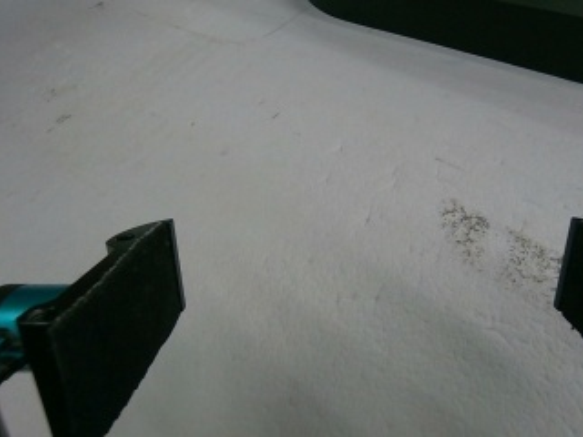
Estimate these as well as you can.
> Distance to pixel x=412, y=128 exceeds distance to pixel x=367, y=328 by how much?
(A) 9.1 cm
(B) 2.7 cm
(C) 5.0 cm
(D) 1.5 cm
(C)
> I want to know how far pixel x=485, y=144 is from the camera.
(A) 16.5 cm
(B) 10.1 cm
(A)
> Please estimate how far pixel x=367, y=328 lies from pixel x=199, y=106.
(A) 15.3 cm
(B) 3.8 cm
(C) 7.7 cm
(A)
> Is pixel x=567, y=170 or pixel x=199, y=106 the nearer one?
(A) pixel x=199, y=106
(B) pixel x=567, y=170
(B)
